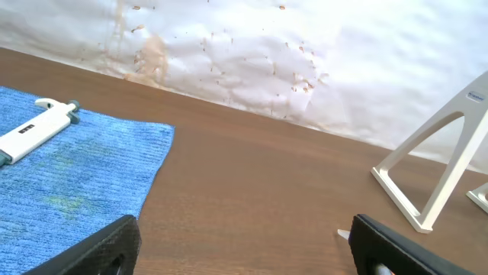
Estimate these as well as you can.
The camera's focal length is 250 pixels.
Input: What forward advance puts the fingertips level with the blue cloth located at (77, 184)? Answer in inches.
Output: About 5.9 inches along the axis.
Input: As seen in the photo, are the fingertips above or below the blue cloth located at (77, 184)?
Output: The fingertips appear below the blue cloth located at (77, 184) in the photo.
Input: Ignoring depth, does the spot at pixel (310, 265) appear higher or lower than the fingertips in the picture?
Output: In the picture, the spot at pixel (310, 265) appears lower than the fingertips.
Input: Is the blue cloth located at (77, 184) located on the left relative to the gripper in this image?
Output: Yes
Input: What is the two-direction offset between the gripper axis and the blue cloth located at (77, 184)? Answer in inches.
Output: Move the gripper 7.8 inches left and 4.0 inches down.
